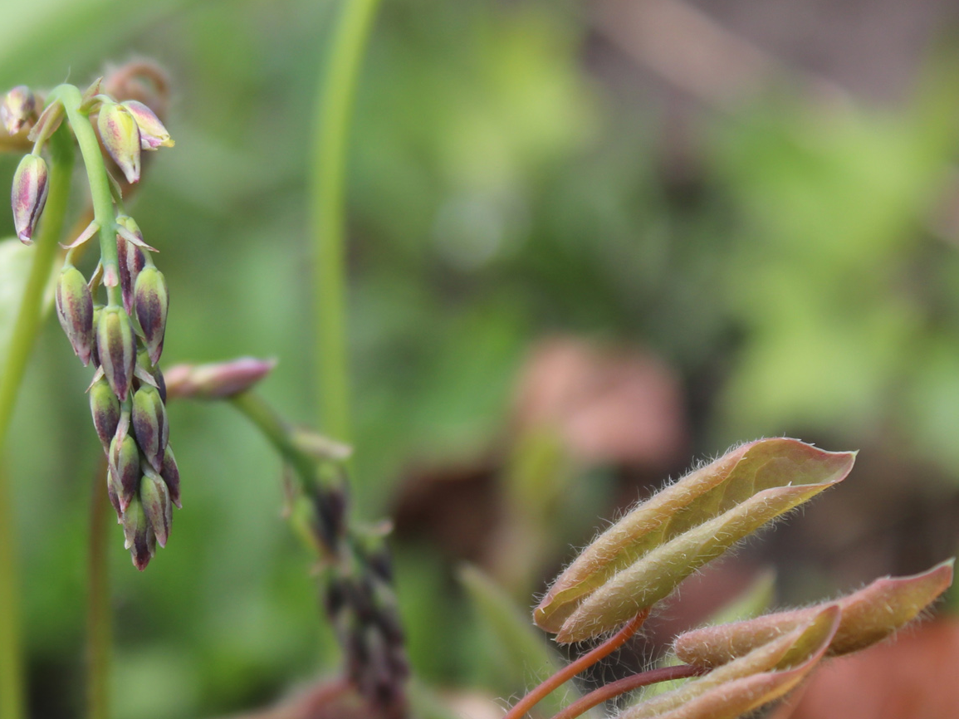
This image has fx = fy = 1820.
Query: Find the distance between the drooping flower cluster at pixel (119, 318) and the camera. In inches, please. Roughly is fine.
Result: It's roughly 5 inches from the lens.
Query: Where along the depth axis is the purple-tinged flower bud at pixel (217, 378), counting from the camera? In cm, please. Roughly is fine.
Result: The depth is 15 centimetres.
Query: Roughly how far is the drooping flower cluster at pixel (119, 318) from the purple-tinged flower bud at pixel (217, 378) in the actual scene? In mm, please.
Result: Around 27 millimetres.
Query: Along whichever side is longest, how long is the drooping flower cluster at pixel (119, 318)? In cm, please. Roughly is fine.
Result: Probably 3 centimetres.
